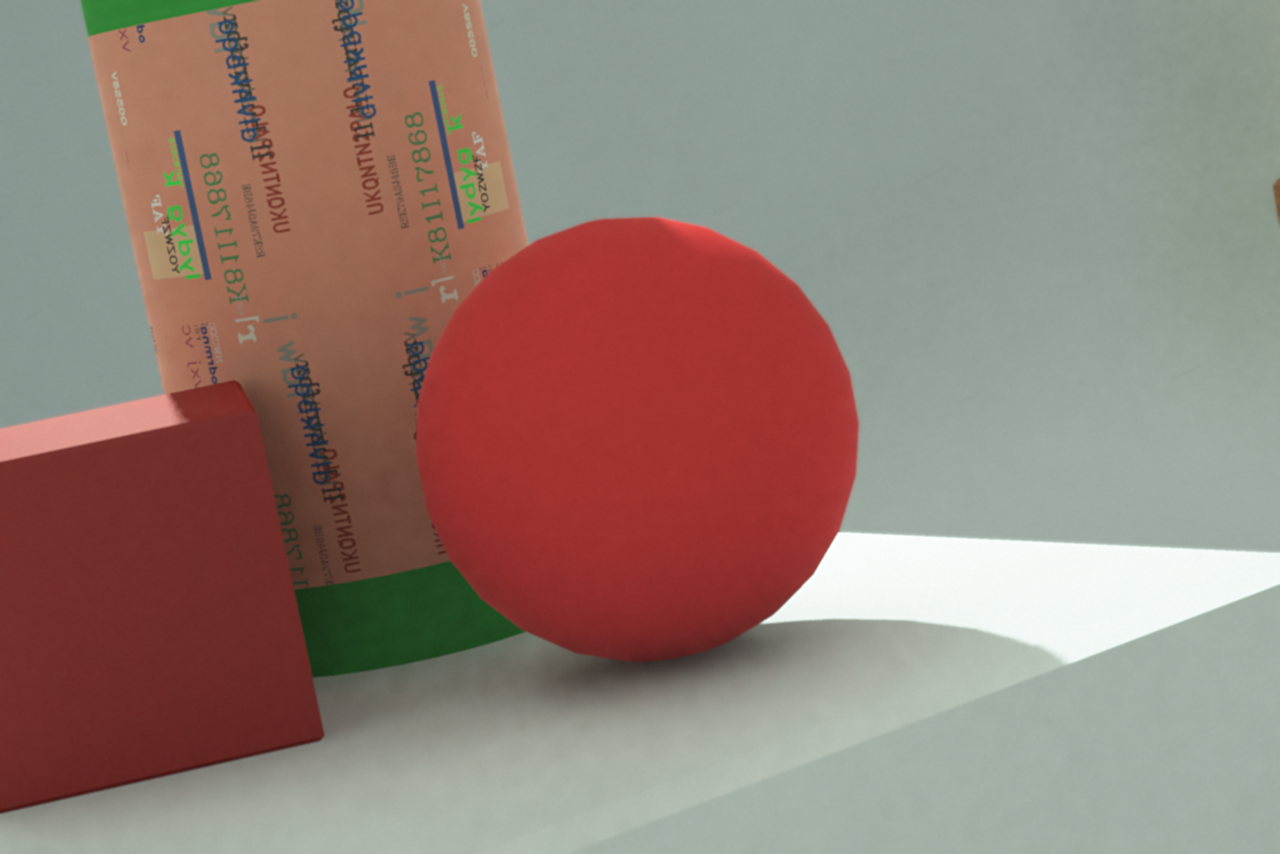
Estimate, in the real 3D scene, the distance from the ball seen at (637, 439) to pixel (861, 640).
1.9 inches.
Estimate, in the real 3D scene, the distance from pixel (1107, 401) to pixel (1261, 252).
11.4 inches.
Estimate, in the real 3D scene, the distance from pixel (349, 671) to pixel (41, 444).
2.8 inches.
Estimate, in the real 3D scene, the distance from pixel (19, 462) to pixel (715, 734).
4.3 inches.
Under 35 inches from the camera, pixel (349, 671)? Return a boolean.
True
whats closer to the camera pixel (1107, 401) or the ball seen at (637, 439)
The ball seen at (637, 439).
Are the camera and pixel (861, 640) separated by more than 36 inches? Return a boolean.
False
